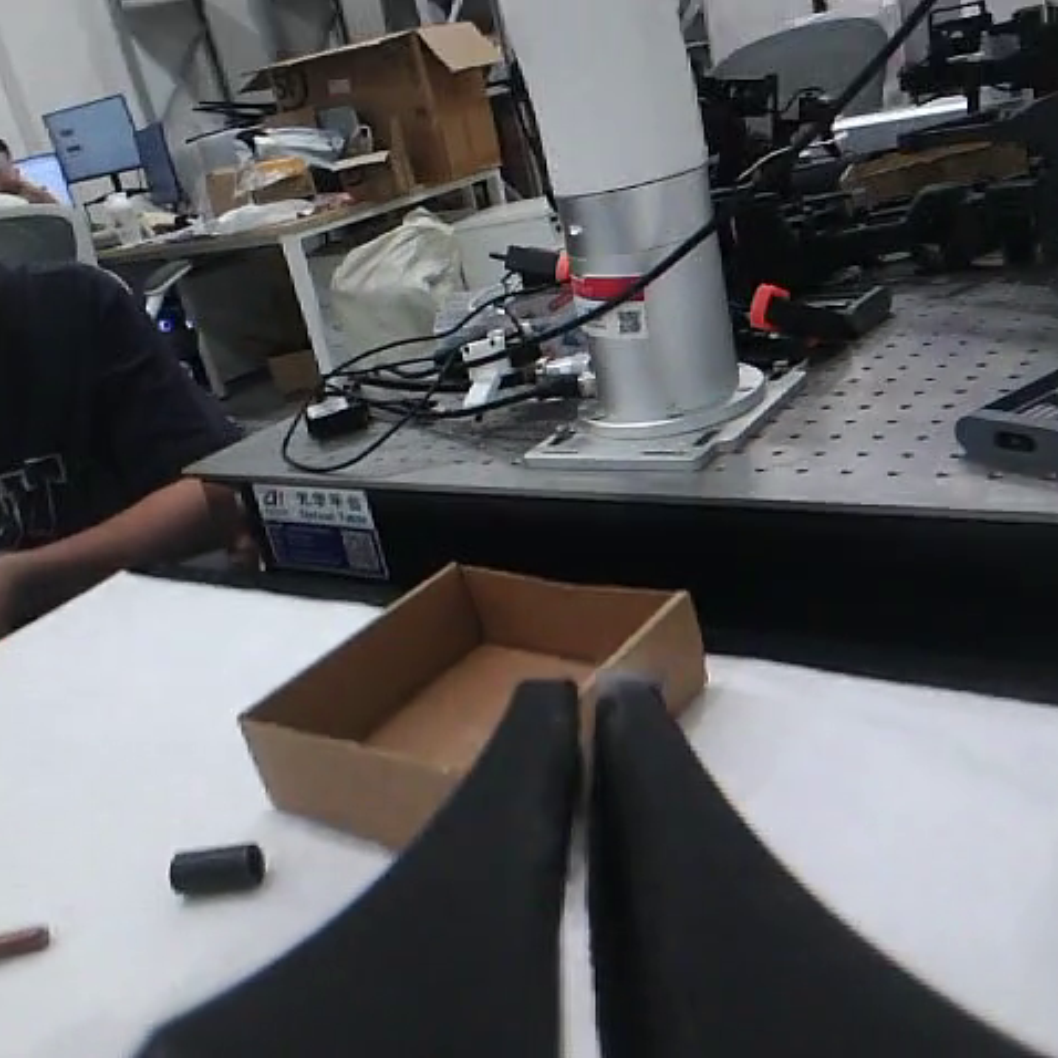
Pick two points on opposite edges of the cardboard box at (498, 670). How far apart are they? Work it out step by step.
True span ≈ 19.5 cm
Edge pixels: (264, 784), (662, 591)
Span in the image = √((662 - 264)² + (784 - 591)²) = 442 px
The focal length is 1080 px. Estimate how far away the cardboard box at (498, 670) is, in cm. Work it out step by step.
Distance from the camera = focal length · true span / span in the image = 1080 · 19.5 / 442 = 47.6 cm
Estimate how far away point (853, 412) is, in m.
0.629
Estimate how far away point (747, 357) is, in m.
0.722
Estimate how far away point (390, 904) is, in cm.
7.5
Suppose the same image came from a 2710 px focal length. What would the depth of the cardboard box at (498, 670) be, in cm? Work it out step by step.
Distance from the camera = focal length · true span / span in the image = 2710 · 19.5 / 442 = 119.6 cm
